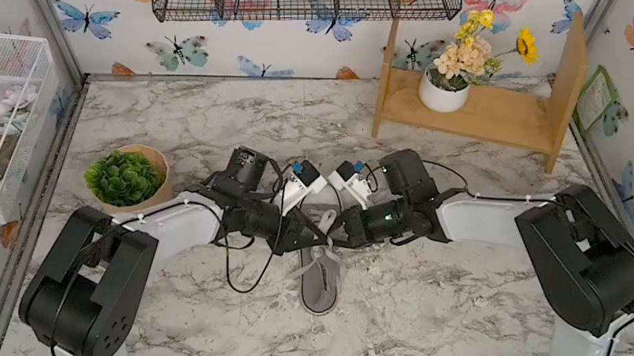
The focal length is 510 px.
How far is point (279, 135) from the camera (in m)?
1.129
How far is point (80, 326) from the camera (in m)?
0.471
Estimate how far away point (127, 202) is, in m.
0.887
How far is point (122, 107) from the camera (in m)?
1.181
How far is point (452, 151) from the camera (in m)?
1.100
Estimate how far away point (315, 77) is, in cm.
125.4
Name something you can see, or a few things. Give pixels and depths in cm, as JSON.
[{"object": "flowers in white pot", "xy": [468, 60], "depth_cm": 92.2}, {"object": "wooden shelf rack", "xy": [535, 119], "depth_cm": 106.2}]
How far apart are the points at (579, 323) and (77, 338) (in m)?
0.488
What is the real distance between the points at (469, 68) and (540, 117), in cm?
25.0
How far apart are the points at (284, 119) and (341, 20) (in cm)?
25.9
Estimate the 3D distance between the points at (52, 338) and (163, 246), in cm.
13.8
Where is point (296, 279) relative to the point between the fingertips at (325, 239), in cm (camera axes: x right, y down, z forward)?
-4.9, 7.8, 3.1
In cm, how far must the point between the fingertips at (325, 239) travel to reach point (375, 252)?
13.1
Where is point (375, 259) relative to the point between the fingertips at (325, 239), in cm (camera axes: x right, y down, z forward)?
9.7, 5.2, 7.1
